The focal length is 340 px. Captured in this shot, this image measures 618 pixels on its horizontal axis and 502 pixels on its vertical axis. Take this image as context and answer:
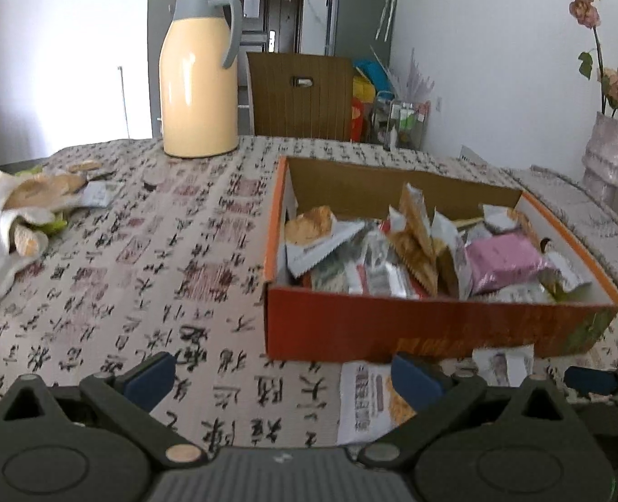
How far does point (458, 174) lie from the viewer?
2.039 ft

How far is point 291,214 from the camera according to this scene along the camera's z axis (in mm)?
344

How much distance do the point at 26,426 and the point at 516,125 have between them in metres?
1.481

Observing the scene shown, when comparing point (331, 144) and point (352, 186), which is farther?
point (331, 144)

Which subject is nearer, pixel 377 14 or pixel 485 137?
pixel 485 137

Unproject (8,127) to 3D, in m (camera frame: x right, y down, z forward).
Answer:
(-2.937, -1.310, 2.207)

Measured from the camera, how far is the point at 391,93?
2.317 meters

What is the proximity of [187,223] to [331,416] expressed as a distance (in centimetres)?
27.3

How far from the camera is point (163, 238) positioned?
0.346 m

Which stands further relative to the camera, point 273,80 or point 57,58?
point 57,58

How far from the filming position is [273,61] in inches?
41.48

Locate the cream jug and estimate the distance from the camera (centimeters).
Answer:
(198,77), 47.8 centimeters

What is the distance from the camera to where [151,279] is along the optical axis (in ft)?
0.938

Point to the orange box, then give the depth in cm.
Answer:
[381,327], 20.7 cm

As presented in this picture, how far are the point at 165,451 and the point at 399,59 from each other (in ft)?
9.834

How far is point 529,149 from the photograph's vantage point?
40.62 inches

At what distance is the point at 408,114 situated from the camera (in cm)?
186.0

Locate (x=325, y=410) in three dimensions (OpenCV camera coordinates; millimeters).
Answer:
(12, 103, 202)

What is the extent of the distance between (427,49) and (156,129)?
224.5 cm
